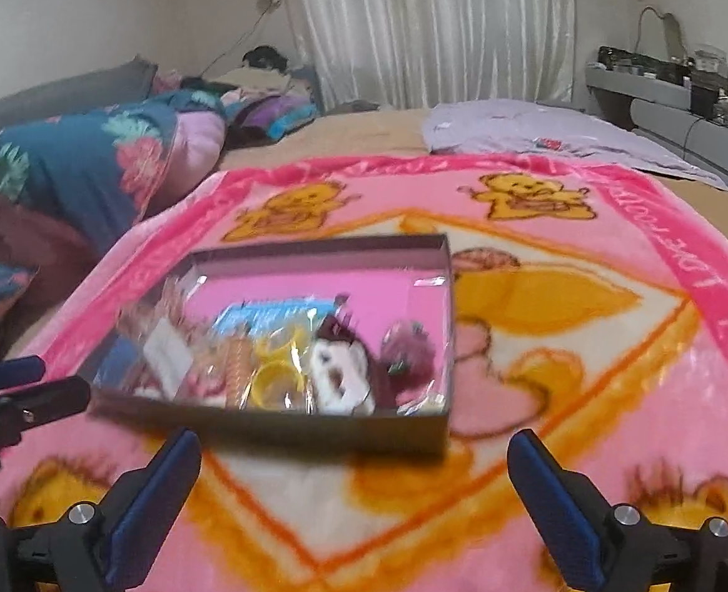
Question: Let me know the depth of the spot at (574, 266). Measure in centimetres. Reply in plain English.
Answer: The range from the camera to the spot at (574, 266) is 36.3 cm.

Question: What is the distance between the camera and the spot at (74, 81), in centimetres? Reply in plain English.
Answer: The spot at (74, 81) appears at a camera distance of 123.7 cm.

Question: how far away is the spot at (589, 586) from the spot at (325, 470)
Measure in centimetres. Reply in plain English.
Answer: distance from the spot at (325, 470) to the spot at (589, 586) is roughly 17.9 cm

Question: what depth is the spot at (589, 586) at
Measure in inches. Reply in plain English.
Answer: From the viewpoint of this photo, the spot at (589, 586) is 2.0 in away.

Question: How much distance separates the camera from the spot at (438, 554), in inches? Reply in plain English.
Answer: The depth of the spot at (438, 554) is 6.1 in.

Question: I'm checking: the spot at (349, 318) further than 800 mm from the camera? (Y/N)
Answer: N

